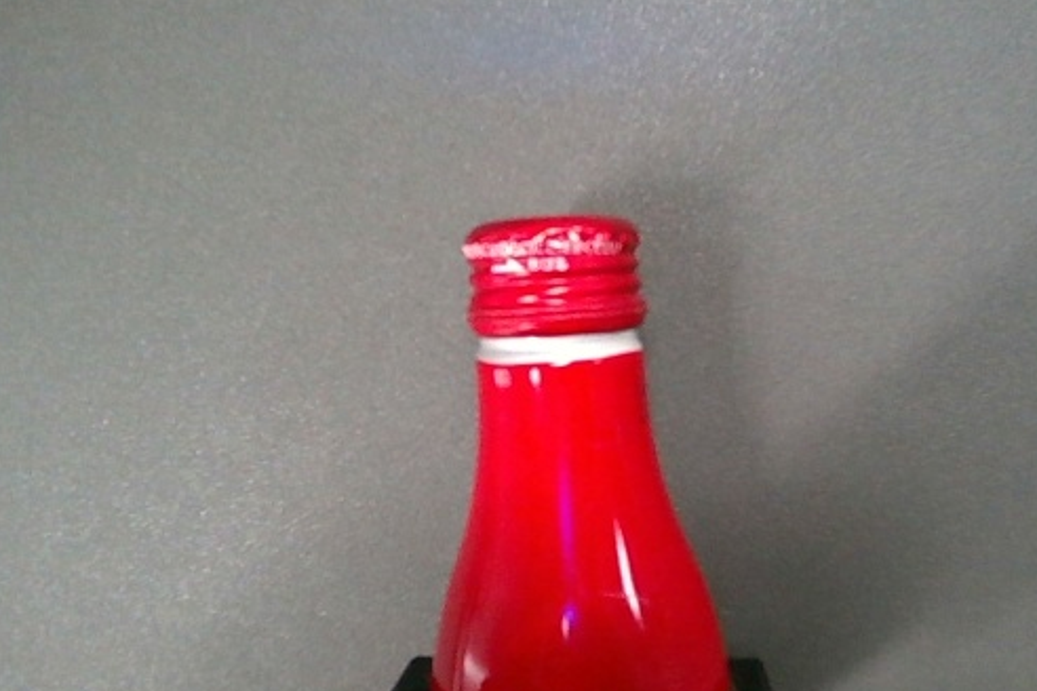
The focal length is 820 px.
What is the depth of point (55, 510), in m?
0.166
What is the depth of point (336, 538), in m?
0.166
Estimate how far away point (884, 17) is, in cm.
14.9
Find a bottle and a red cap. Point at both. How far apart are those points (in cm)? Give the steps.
Bottle: at (582, 679), depth ≈ 11.1 cm
Red cap: at (549, 274), depth ≈ 11.2 cm
Difference across the image ≈ 5.6 cm
Depth difference = 11.2 - 11.1 = 0.1 cm
Total distance = sqrt(difference across the image^2 + depth difference^2) = sqrt(5.6^2 + 0.1^2) = 5.6 cm
